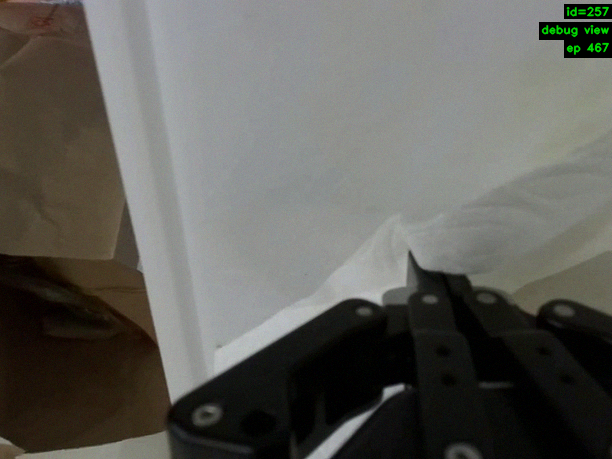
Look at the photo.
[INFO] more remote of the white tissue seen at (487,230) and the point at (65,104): the point at (65,104)
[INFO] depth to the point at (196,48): 16.5 cm
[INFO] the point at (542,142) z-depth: 16.5 cm
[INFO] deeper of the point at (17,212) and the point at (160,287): the point at (17,212)
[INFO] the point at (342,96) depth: 16.5 cm
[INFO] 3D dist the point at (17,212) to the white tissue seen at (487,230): 31.7 cm
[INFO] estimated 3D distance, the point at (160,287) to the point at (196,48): 10.2 cm
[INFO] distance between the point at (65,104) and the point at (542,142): 37.5 cm
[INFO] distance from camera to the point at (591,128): 16.2 cm
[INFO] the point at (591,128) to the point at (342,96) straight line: 9.1 cm
